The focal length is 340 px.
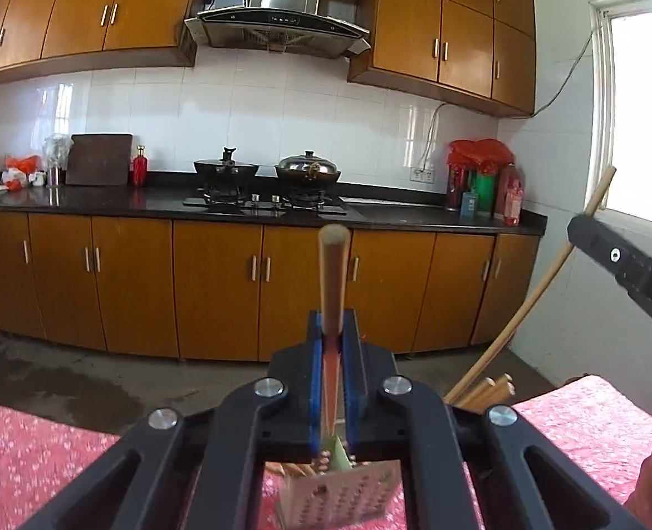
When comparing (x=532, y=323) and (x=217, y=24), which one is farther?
(x=532, y=323)

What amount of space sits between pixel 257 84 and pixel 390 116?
32.43 inches

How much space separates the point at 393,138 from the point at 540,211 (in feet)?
3.36

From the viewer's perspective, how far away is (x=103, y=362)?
1.42 meters

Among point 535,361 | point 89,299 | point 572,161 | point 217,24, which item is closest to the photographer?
point 217,24

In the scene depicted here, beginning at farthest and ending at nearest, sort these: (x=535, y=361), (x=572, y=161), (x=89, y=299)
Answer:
(x=535, y=361)
(x=572, y=161)
(x=89, y=299)

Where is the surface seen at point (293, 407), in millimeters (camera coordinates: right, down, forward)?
(-8, 35, 78)

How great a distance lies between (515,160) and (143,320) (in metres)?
2.39

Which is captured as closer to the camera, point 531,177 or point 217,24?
point 217,24

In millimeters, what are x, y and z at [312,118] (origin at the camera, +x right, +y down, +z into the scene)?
(-79, -839, 1846)

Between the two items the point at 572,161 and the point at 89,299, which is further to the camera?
the point at 572,161

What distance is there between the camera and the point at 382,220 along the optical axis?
1.55m

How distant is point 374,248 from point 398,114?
0.97 metres

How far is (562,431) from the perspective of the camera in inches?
19.01

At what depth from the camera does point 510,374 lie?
1.72 meters

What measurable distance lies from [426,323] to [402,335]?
0.477 ft

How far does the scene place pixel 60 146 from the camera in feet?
4.81

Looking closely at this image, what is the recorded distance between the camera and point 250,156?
183.9cm

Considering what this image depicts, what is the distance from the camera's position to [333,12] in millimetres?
1643

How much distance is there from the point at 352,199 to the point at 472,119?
1053 millimetres

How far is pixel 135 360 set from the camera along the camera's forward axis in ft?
4.94

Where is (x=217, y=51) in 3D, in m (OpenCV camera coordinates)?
(-0.624, -1.197, 1.599)

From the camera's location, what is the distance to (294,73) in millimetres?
1736
